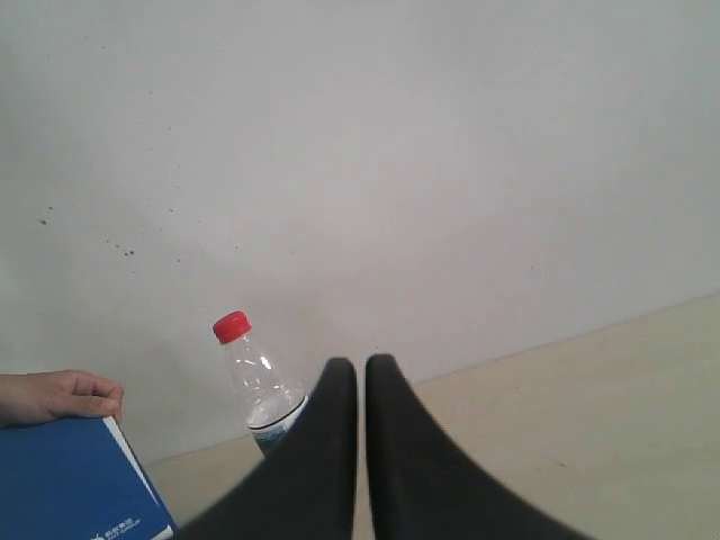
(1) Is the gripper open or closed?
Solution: The gripper looks closed, or nearly so.
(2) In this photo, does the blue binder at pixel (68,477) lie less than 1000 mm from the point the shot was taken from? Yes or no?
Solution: Yes
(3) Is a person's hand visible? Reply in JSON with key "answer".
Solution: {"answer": "yes"}
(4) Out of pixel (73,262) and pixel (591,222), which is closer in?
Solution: pixel (591,222)
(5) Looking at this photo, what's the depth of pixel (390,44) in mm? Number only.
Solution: 620
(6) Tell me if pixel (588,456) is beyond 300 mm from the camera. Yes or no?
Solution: Yes
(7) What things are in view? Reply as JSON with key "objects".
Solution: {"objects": ["clear plastic bottle with red cap", "blue book or binder", "hand", "dark gripper fingers", "light wooden surface", "white wall"]}
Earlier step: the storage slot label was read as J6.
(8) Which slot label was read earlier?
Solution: Slot J6
